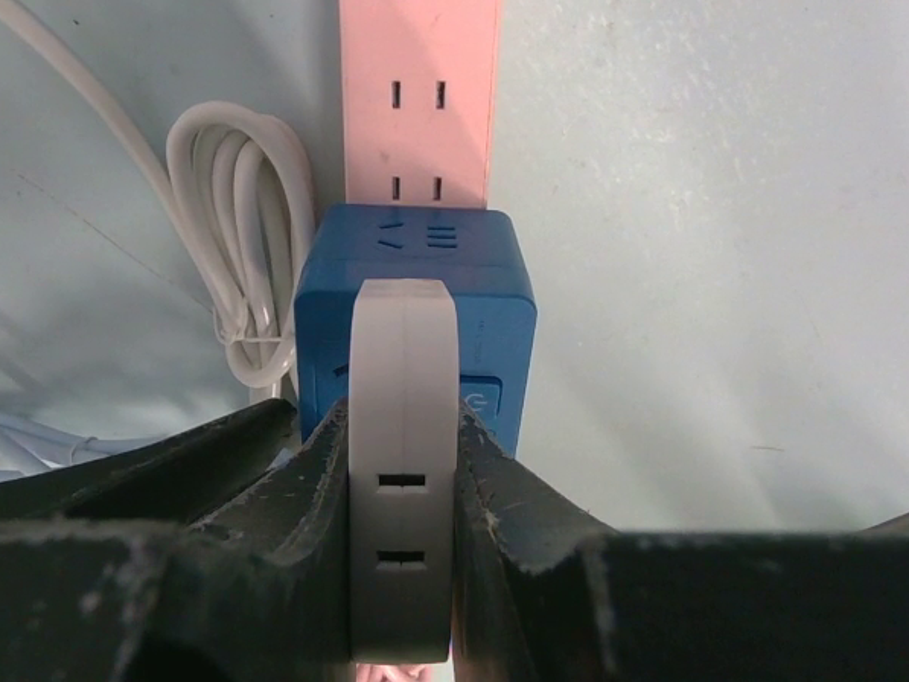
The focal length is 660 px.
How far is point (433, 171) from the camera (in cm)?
20.0
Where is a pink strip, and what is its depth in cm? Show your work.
Position in the image: (421, 14)
Edges: (343, 88), (494, 88)
Size in pixels = 494 − 343 = 151 px
True size ≈ 4.3 cm
Distance from the camera = focal length × true size ÷ size in pixels = 660 × 4.3 ÷ 151 = 18.8 cm
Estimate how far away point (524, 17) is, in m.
0.203
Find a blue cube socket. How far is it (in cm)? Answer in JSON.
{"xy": [379, 242], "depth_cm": 18.2}
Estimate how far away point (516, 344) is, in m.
0.163
